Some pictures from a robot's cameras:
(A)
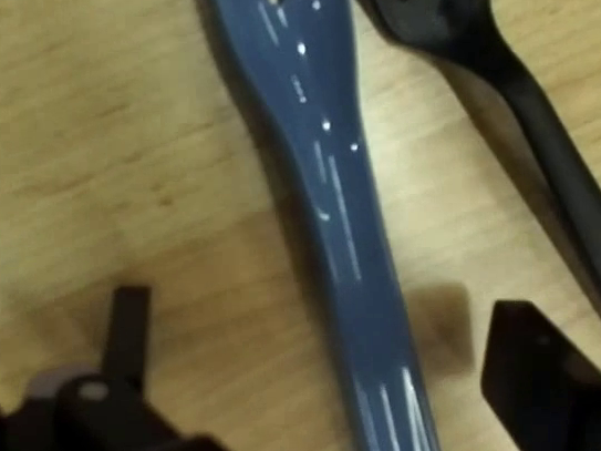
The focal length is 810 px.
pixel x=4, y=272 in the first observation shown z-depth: 15 cm.
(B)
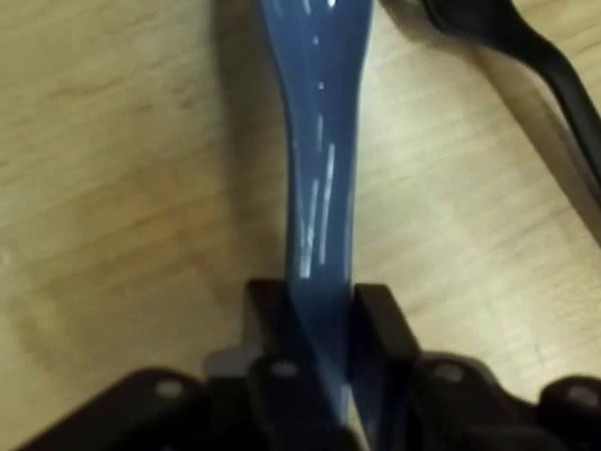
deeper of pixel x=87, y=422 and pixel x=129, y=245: Pixel x=129, y=245.
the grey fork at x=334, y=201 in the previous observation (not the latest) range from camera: 16 cm.
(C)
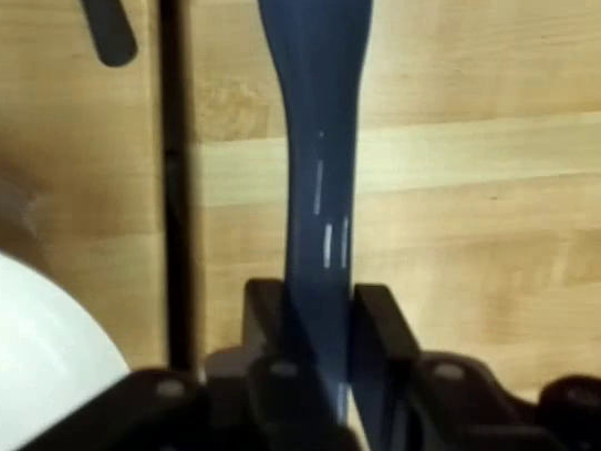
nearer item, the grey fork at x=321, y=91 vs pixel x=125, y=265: The grey fork at x=321, y=91.
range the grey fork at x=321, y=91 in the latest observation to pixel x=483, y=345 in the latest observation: 24 cm.
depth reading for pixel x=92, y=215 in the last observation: 32 cm.
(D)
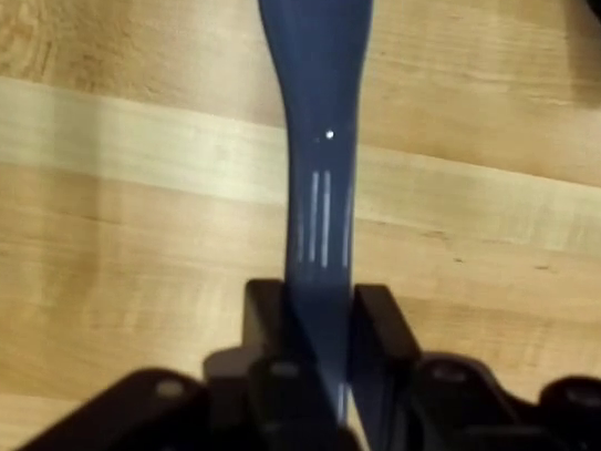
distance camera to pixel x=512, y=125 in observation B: 20 cm.
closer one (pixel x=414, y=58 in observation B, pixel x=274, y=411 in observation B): Pixel x=274, y=411 in observation B.
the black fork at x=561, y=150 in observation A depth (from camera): 18 cm.
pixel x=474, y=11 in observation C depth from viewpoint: 33 cm.
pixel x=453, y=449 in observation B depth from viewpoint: 11 cm.
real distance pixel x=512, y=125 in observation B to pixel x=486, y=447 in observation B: 11 cm.
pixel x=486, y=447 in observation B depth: 10 cm.
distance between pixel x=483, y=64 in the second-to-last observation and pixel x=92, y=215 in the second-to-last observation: 17 cm.
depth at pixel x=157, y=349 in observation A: 16 cm.
